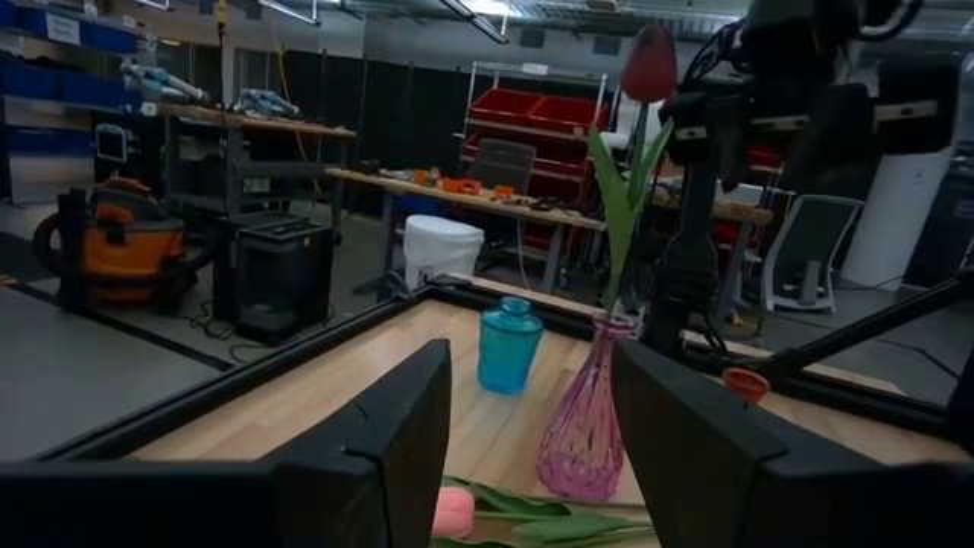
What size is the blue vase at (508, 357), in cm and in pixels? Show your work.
Actual span ≈ 10.7 cm
Endpoints: (507, 395), (512, 296)
Span in the image = √((512 - 507)² + (395 - 296)²) = 99 px
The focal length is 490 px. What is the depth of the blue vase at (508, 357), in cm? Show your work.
Distance = focal length × actual span / span in the image = 490 × 10.7 / 99 = 53.0 cm
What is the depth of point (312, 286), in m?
2.512
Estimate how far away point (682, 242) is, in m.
0.665
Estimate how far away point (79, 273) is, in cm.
228.1
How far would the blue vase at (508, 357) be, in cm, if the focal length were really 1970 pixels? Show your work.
Distance = focal length × actual span / span in the image = 1970 × 10.7 / 99 = 212.9 cm
